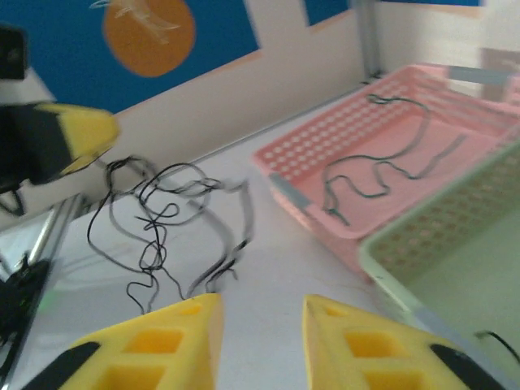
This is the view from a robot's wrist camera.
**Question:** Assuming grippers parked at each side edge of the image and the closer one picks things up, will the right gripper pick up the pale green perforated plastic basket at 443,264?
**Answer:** Yes.

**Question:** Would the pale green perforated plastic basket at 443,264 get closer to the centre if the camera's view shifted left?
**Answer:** No.

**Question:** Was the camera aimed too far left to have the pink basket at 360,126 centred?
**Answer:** Yes.

